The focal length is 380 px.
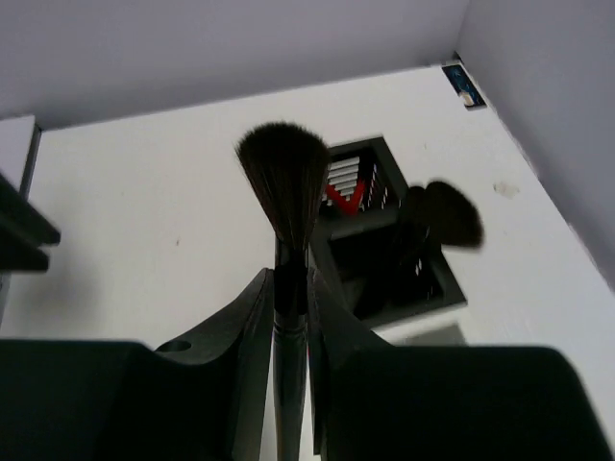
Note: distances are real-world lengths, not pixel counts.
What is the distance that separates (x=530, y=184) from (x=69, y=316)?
0.606 meters

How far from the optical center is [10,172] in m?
0.538

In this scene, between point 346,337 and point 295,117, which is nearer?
point 346,337

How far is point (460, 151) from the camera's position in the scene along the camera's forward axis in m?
0.539

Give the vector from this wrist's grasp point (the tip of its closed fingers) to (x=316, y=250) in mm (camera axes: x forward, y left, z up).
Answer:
(169, -14, 5)

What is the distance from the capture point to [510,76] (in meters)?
0.550

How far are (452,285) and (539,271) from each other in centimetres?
21.5

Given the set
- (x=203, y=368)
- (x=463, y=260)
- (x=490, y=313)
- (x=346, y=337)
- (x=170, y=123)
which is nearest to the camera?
(x=203, y=368)

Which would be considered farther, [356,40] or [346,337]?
[356,40]

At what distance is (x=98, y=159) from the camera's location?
0.555 m

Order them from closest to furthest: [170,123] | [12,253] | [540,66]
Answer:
[12,253] → [540,66] → [170,123]

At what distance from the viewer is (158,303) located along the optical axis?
0.438m

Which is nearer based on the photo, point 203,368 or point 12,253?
point 203,368

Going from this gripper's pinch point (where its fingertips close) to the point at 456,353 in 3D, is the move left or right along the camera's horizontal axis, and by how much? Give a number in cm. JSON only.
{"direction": "right", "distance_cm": 2.0}

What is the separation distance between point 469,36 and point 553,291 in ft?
1.461

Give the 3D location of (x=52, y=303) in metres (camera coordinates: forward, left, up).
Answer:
(0.442, 0.303, -0.081)

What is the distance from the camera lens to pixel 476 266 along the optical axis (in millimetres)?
448

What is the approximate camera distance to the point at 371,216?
1.094ft

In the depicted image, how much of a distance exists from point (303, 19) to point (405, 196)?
39.8cm

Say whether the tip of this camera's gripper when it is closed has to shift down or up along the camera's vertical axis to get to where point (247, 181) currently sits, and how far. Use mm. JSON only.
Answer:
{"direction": "up", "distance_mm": 93}

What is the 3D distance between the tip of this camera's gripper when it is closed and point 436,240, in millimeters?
183

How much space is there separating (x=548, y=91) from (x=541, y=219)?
16.9cm

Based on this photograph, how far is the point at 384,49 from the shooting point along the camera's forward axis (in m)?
0.647

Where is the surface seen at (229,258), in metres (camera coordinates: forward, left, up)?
(0.464, 0.097, -0.028)

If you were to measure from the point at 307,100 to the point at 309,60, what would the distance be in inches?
3.38

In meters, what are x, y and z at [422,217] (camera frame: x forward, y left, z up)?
(0.305, -0.093, 0.015)

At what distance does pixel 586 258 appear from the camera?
450mm
